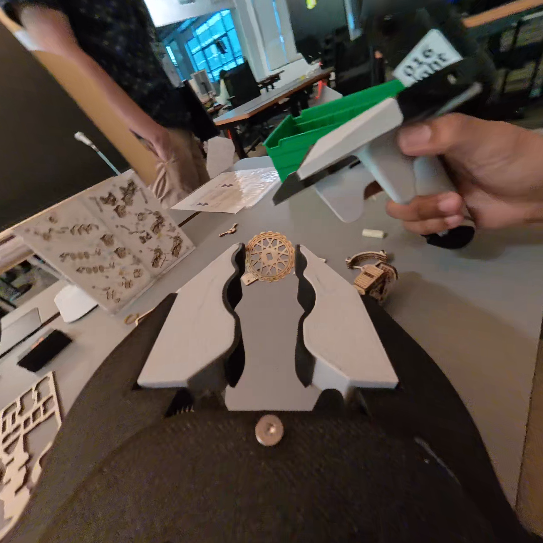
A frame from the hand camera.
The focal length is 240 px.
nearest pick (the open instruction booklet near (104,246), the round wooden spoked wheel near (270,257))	round wooden spoked wheel
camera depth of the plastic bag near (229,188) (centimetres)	63.4
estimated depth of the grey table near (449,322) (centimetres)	20.0
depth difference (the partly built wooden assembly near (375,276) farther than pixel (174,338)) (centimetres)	12.2
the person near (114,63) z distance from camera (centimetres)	75.1
